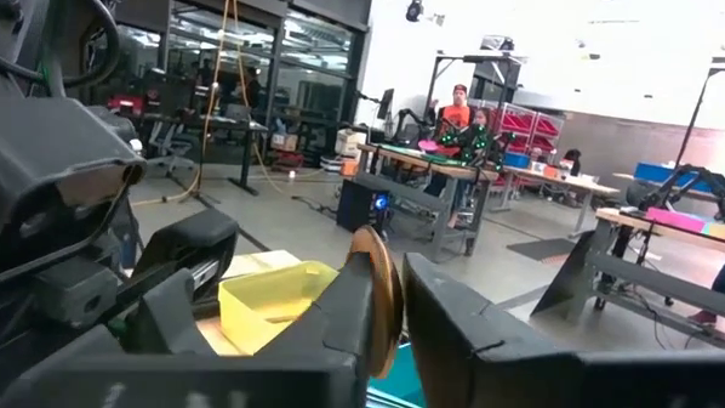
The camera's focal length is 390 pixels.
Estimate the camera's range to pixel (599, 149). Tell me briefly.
Approximately 5.31 m.
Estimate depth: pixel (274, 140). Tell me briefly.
Looks like 5.08 m.
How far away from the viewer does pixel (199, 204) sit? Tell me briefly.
Maybe 3.67 m.
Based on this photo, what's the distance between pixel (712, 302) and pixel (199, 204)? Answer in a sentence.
That's roughly 3.77 m.
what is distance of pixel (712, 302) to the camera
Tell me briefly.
About 2.11 m from the camera.
